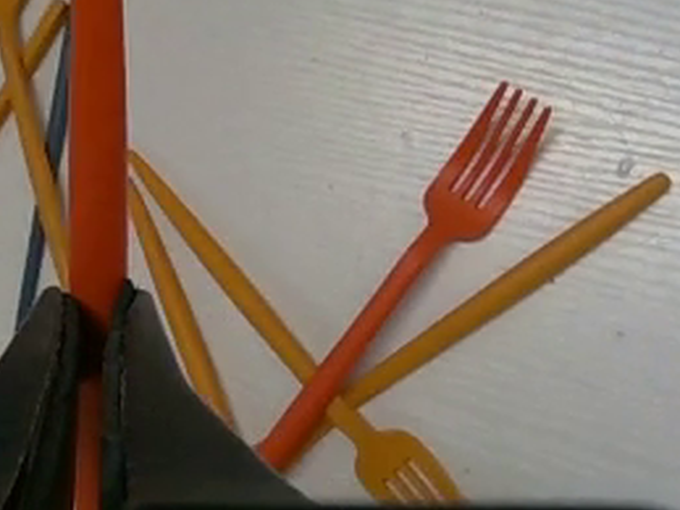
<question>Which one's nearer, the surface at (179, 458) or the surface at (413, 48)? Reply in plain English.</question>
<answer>Measured from the camera, the closer of the surface at (179, 458) and the surface at (413, 48) is the surface at (179, 458).</answer>
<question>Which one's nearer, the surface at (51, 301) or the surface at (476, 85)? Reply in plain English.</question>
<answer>Measured from the camera, the closer of the surface at (51, 301) and the surface at (476, 85) is the surface at (51, 301).</answer>
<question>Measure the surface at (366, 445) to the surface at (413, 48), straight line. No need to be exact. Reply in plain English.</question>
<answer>The surface at (366, 445) and the surface at (413, 48) sit about 5in from each other.</answer>
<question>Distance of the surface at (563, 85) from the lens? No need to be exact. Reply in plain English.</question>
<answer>The camera's distance to the surface at (563, 85) comes out to 13in.</answer>
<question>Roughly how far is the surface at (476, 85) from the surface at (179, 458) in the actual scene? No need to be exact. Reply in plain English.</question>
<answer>The surface at (179, 458) lies at a distance from the surface at (476, 85) of about 10in.</answer>
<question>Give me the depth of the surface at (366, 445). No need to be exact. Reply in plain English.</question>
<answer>The camera's distance to the surface at (366, 445) comes out to 13in.</answer>
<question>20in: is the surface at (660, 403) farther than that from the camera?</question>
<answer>no</answer>
